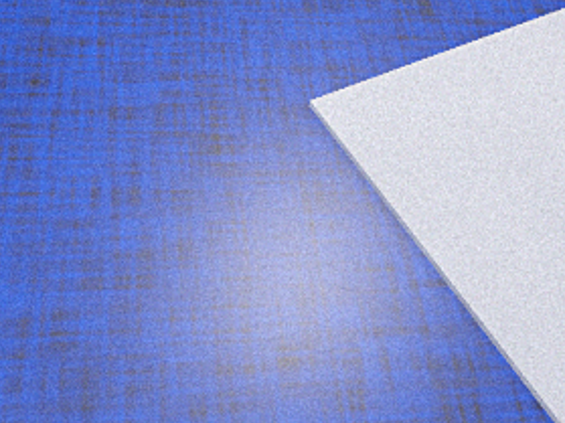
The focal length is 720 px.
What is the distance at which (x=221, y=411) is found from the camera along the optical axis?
8.36 inches

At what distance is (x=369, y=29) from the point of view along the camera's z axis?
0.32m

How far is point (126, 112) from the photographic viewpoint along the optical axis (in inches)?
10.77

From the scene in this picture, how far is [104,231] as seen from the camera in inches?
9.55

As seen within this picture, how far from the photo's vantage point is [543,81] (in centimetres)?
30.8

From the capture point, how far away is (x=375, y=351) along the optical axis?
23.0cm

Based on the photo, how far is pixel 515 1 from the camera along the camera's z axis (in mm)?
342
